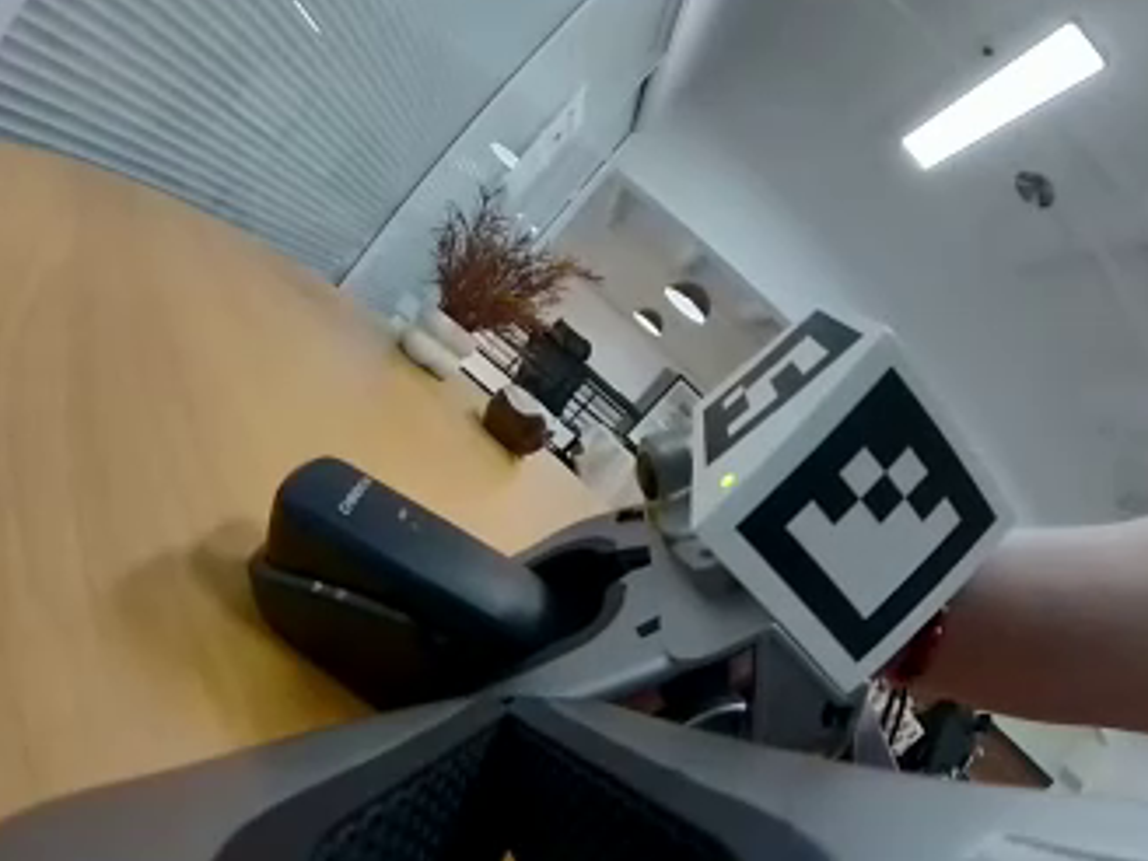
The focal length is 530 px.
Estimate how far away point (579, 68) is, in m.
1.625
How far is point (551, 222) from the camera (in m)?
3.117
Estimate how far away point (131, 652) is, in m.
0.117
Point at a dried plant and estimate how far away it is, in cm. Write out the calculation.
Position in the image: (502, 281)
Edges: (443, 226), (545, 316)
Size in the image = √((545 − 443)² + (316 − 226)²) = 136 px
Physical size ≈ 19.3 cm
Distance = focal length × physical size / size in the image = 530 × 19.3 / 136 = 75.2 cm
